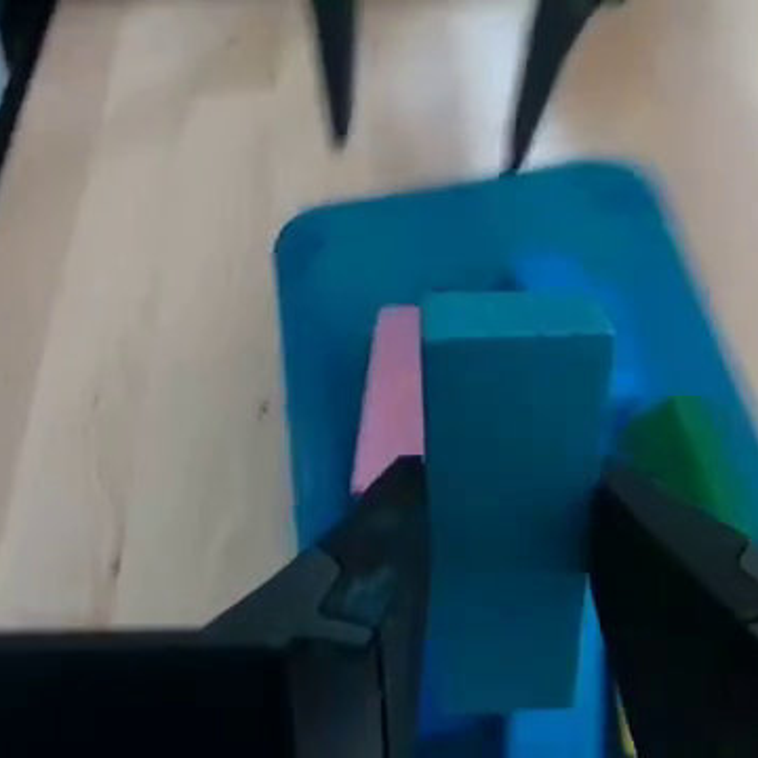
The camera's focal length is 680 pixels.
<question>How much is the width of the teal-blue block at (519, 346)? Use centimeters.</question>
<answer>about 2.1 centimeters</answer>
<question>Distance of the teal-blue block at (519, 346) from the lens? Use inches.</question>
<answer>about 3.2 inches</answer>
